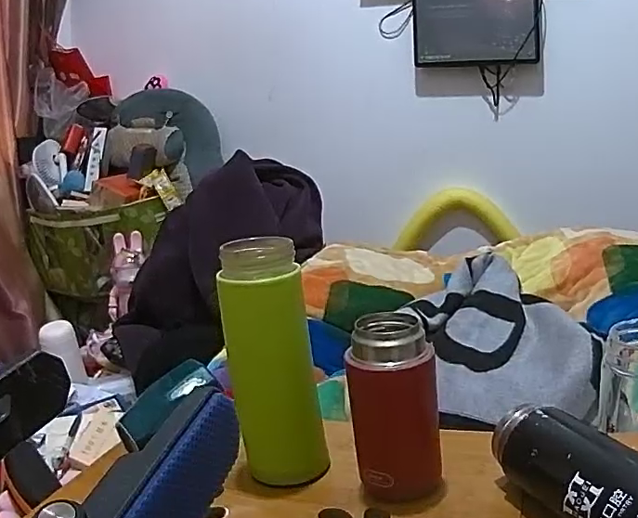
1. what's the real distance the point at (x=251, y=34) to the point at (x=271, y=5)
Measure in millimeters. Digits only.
131
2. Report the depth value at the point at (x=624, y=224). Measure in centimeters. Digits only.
169.9
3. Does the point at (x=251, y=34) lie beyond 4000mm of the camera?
Nope.
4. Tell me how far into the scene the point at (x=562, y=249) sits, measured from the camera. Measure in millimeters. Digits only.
1057
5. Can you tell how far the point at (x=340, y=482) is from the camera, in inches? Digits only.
16.4
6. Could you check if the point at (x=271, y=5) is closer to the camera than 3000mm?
Yep.
